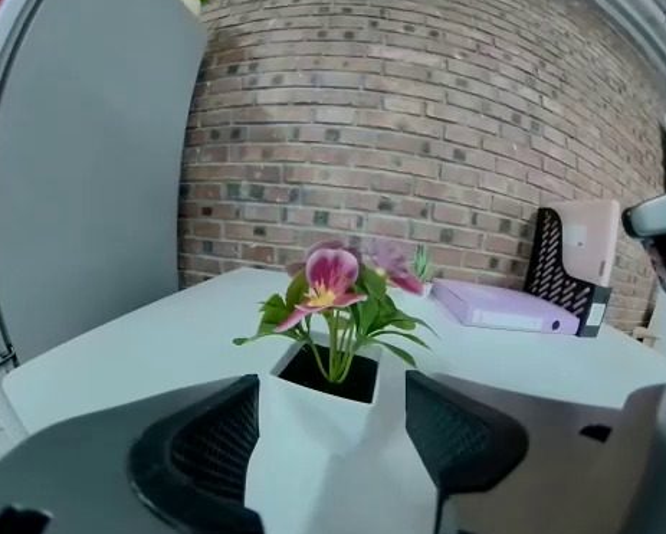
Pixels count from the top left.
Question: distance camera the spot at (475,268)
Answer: Approx. 596 mm

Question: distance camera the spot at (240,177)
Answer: Approx. 596 mm

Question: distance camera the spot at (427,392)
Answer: Approx. 75 mm

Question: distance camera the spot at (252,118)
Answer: Approx. 556 mm

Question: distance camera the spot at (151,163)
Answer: Approx. 426 mm

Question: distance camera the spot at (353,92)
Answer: Approx. 521 mm

